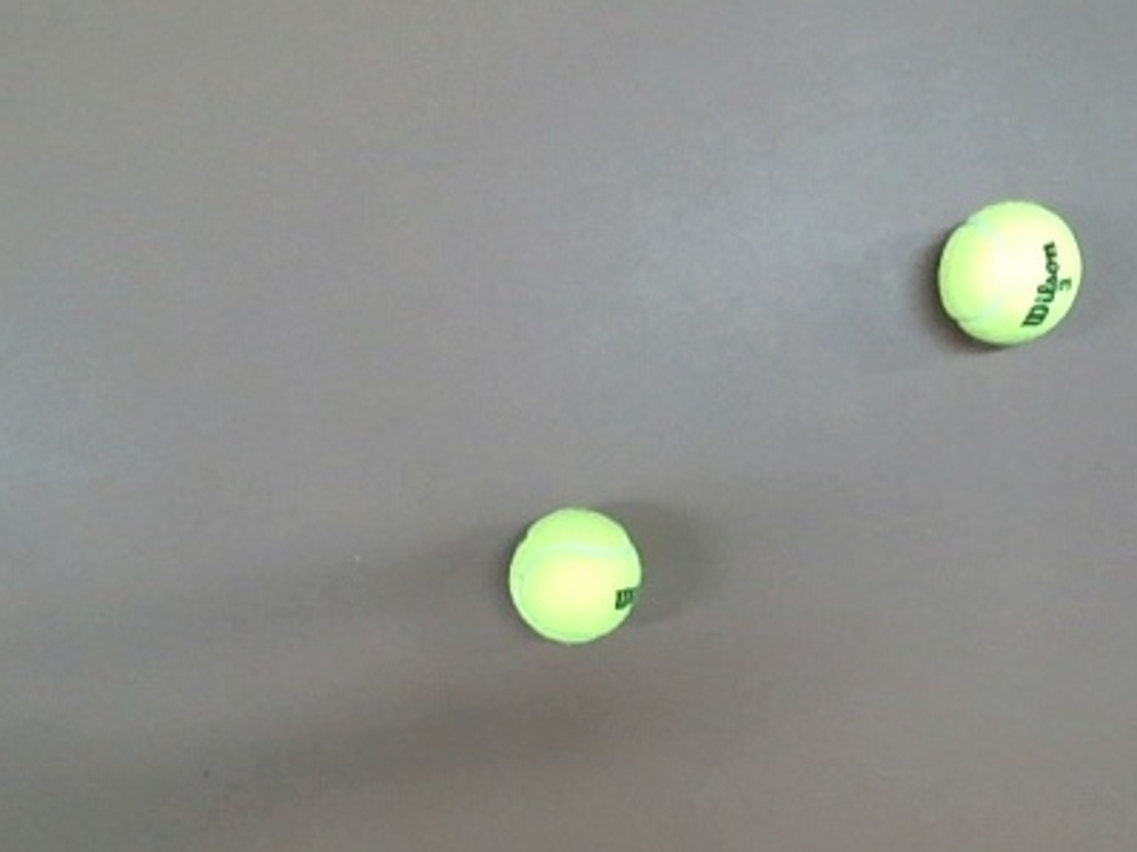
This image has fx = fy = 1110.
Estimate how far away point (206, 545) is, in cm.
60.4
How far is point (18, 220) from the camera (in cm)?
58.8
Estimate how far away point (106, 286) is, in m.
0.59
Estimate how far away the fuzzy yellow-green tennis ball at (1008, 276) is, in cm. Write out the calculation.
Physical span ≈ 6.6 cm
Edge pixels: (960, 324), (1061, 224)
Apparent span = √((1061 - 960)² + (324 - 224)²) = 142 px
Distance from the camera = focal length · physical span / apparent span = 1110 · 6.6 / 142 = 51.6 cm
